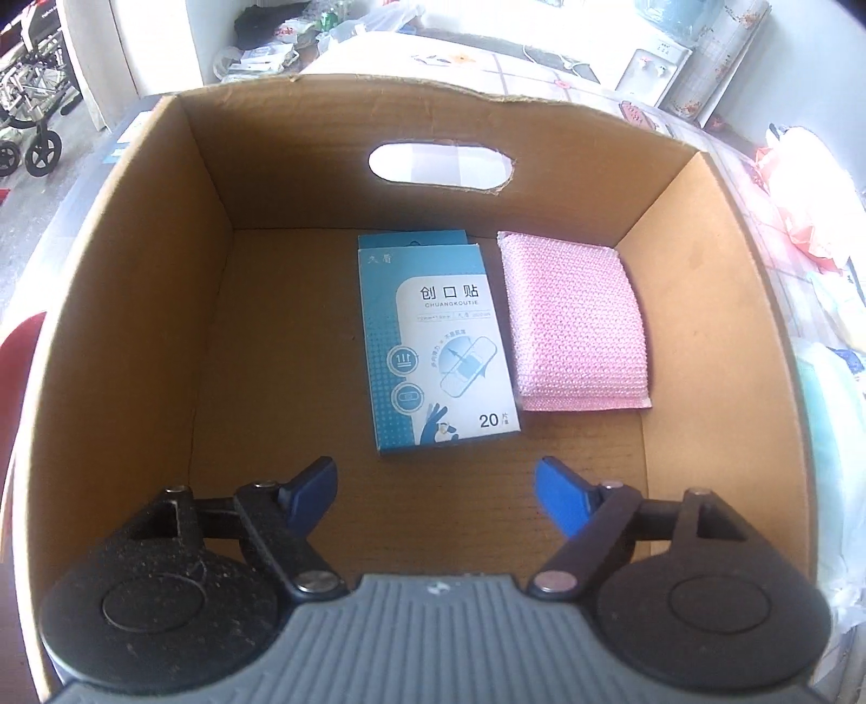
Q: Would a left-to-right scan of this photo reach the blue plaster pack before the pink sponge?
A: yes
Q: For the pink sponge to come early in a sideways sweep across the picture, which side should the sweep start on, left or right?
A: right
